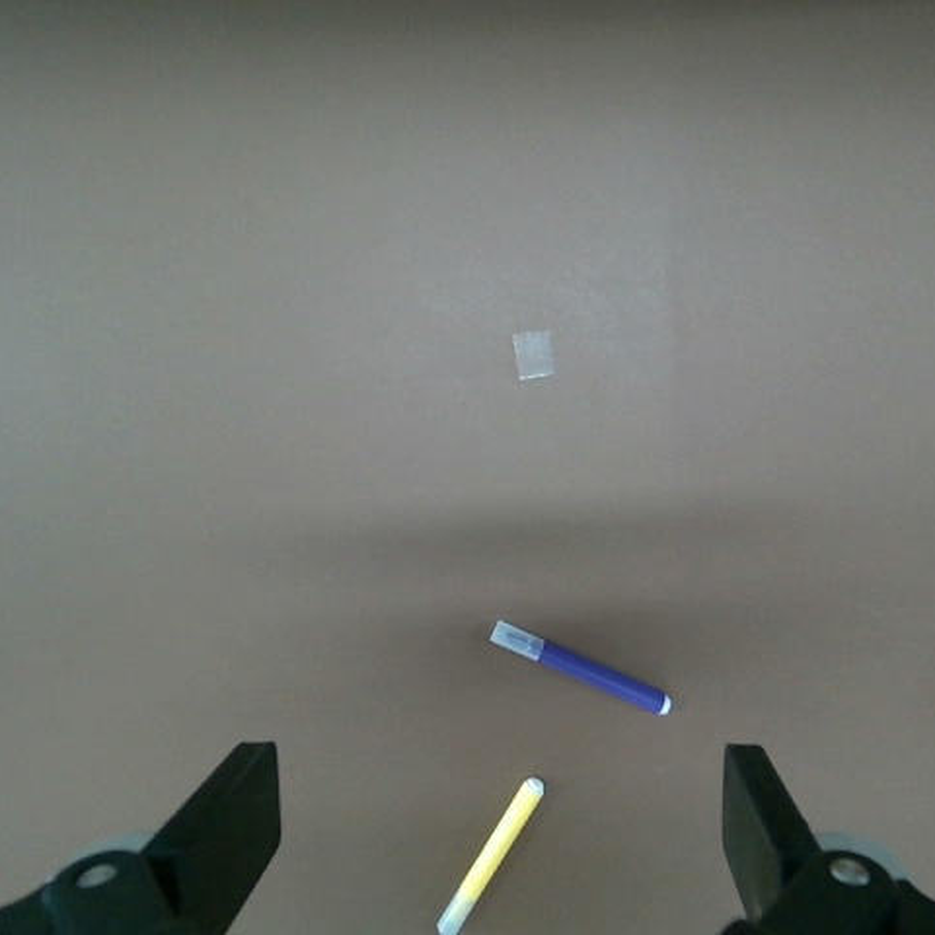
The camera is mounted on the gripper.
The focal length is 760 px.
I want to know the distance between the gripper fingertips and the purple pen @ (x=507, y=634).
A) 355 mm
B) 770 mm
C) 1668 mm
D) 164 mm
=> A) 355 mm
What's the remaining forward stroke to the yellow pen @ (x=528, y=797)?
A) 341 mm
B) 182 mm
=> A) 341 mm
What up/down adjustment of the end effector, in its own frame, centers it on the yellow pen @ (x=528, y=797)?
A) down: 191 mm
B) up: 191 mm
=> A) down: 191 mm
